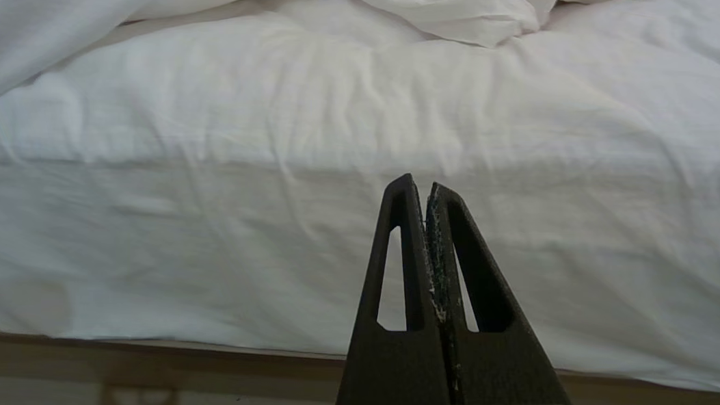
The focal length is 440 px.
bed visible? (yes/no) Yes
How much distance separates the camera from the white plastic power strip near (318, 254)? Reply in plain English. I'd need a view that shows the white plastic power strip, and this one doesn't.
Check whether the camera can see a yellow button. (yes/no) No
